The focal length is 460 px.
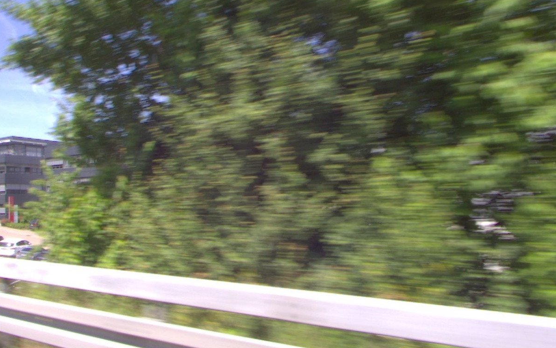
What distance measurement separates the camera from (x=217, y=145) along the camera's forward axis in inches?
266

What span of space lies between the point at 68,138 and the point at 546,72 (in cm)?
985

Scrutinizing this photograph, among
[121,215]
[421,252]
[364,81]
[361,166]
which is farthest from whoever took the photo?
[121,215]

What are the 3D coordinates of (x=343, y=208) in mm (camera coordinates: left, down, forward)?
(-903, 465, 6424)

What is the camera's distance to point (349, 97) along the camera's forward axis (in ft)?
20.2

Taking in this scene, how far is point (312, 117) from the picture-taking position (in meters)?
5.94

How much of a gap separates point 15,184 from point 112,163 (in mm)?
78444

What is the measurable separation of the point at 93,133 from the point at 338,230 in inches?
291

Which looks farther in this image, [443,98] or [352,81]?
[443,98]

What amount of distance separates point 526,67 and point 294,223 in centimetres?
327

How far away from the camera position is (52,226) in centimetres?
972

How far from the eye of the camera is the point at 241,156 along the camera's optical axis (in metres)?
6.09

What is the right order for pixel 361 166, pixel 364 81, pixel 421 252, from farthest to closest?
1. pixel 361 166
2. pixel 364 81
3. pixel 421 252

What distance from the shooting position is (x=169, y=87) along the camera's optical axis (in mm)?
6781

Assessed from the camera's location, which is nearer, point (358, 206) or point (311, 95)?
point (311, 95)

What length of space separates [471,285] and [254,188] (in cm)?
297

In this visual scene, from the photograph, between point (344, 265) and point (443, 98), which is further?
point (443, 98)

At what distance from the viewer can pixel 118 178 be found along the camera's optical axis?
30.6ft

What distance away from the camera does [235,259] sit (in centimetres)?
575

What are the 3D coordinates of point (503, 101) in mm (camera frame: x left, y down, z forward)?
(-2639, -803, 5658)

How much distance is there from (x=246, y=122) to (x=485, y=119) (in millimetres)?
2792

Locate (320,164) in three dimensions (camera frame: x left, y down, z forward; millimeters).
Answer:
(-539, -114, 5989)

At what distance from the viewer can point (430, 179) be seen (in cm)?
548
